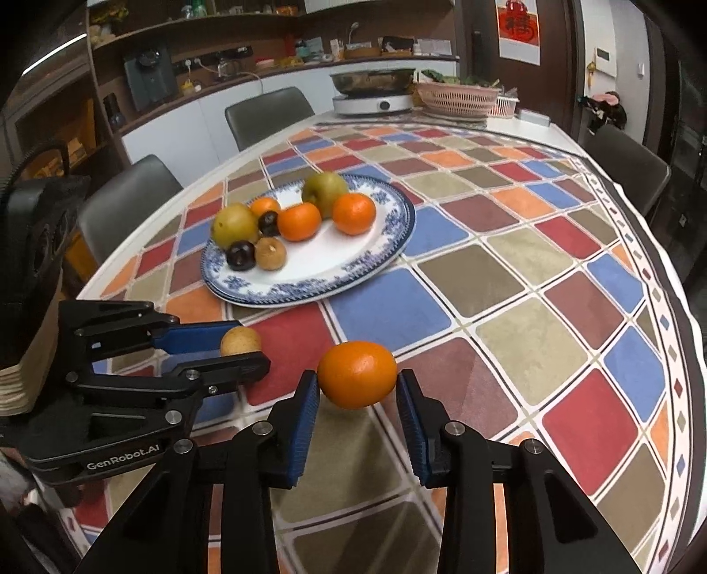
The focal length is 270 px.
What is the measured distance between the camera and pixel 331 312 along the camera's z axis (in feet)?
0.623

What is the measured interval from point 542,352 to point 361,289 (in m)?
0.137

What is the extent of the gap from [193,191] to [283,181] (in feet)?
0.756

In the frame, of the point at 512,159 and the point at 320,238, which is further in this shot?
the point at 512,159

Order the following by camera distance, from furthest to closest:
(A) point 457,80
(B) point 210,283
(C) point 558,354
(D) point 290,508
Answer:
(A) point 457,80
(B) point 210,283
(C) point 558,354
(D) point 290,508

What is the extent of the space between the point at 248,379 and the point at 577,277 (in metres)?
0.266

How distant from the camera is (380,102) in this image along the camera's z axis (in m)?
0.572

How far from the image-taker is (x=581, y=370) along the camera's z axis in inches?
5.21

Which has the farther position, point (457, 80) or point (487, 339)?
point (457, 80)

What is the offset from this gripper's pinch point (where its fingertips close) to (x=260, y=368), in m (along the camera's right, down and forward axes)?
(-0.053, -0.002, 0.007)

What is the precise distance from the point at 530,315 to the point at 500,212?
0.140 metres

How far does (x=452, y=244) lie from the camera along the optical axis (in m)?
0.224

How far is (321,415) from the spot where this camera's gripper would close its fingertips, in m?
0.036

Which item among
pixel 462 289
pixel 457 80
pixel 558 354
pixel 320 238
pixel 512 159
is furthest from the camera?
pixel 457 80

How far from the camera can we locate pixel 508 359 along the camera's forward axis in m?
0.149

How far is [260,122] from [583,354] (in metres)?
1.020

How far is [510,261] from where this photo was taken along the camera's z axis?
204 millimetres

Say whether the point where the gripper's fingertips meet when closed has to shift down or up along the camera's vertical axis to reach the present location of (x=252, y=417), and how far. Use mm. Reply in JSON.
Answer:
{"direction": "down", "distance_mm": 31}

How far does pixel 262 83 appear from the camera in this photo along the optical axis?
973mm

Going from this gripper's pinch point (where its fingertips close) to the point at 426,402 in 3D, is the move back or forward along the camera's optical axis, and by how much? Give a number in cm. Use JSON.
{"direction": "back", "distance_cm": 3.4}

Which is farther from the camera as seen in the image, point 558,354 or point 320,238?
point 320,238

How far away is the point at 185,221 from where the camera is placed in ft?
1.122

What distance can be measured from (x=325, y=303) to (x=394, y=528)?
5.99 inches

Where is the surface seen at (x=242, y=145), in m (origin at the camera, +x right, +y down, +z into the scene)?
(-0.373, -0.513, 0.718)

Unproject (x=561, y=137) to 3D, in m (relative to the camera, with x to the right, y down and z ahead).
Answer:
(0.604, -0.495, 0.521)

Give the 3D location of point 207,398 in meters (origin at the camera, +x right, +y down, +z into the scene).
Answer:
(-0.101, 0.063, 0.155)

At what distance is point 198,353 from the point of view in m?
0.173
